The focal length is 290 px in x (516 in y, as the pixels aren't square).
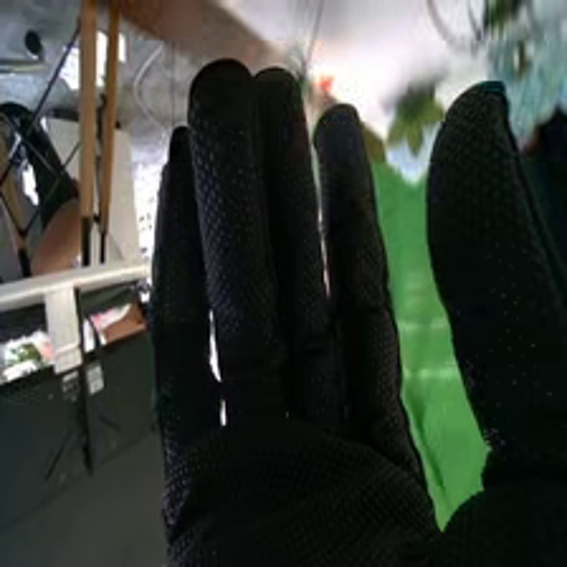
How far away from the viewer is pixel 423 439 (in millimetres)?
1352

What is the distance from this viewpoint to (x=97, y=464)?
0.695 metres

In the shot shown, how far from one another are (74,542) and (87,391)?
19.2 centimetres

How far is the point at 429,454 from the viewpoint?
1.344m

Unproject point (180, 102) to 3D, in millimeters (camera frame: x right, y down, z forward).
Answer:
(-750, -717, 2027)

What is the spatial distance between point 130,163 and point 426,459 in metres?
2.198

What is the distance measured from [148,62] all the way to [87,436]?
1435mm

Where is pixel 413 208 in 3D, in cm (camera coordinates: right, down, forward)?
(57.6, -18.5, 128.9)

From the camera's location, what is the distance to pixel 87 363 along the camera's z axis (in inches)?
27.86

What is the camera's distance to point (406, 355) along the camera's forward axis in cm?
135.2

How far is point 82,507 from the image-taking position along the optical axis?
2.183 ft

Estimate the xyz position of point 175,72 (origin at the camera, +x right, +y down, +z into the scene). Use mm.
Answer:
(-700, -748, 1805)

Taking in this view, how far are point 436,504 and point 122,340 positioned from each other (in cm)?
137.9

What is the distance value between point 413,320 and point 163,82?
5.573ft

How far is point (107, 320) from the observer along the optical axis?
79.1 cm

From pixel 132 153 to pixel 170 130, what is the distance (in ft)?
1.413

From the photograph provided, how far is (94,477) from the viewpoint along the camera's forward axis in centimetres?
68.9

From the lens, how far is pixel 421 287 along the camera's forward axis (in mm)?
1296
